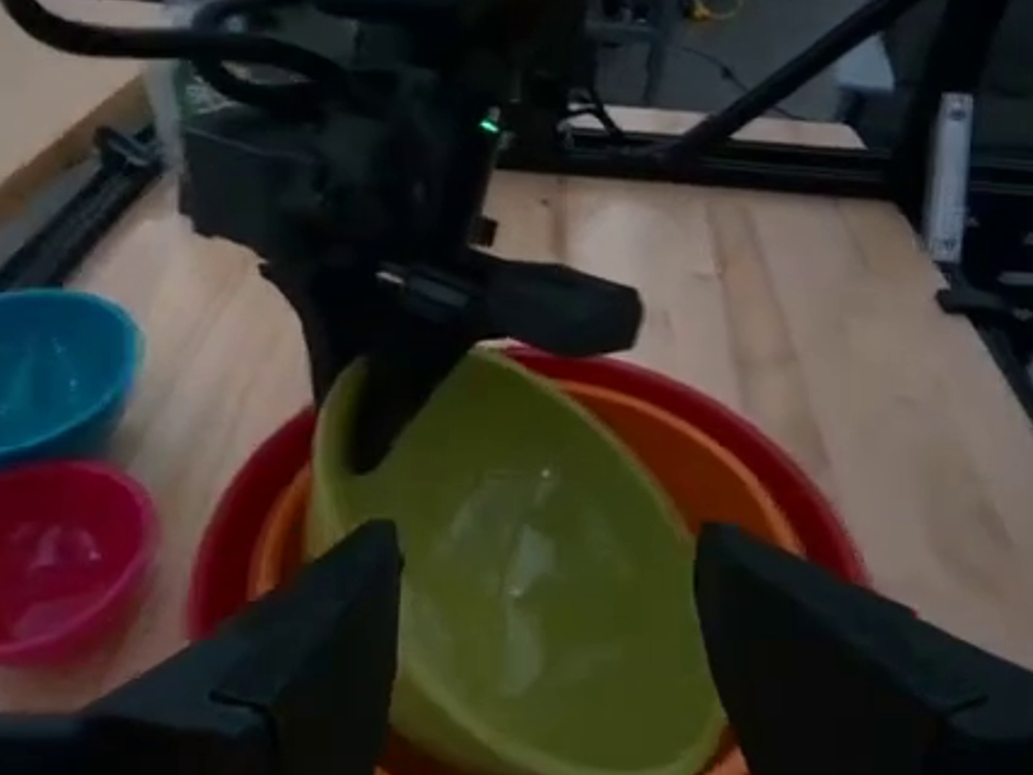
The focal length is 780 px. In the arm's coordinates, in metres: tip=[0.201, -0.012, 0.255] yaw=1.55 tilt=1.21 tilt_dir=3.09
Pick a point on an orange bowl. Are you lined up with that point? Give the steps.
Orange bowl: pixel (749, 486)
Where the gripper would land if lowered vertically: below the image
Gap right in the image ~ 0.117 m
Gap up in the image ~ 0.182 m
Image right, in the arm's axes = (cos(yaw), sin(yaw)) = (cos(1.55), sin(1.55)) = (0.021, 1.000)
Image up, in the arm's axes = (-sin(yaw), cos(yaw)) = (-1.000, 0.021)
Move = gap right * image right + gap up * image up = 0.117 * (0.021, 1.000) + 0.182 * (-1.000, 0.021) = (-0.180, 0.121) m
Target = tip + move = (0.201, -0.012) + (-0.180, 0.121) = (0.021, 0.109) m
Distance to move = sqrt((-0.180)**2 + 0.121**2) = 0.217 m
Lined up (within 0.02 m)? 0.217 >= 0.02, so no
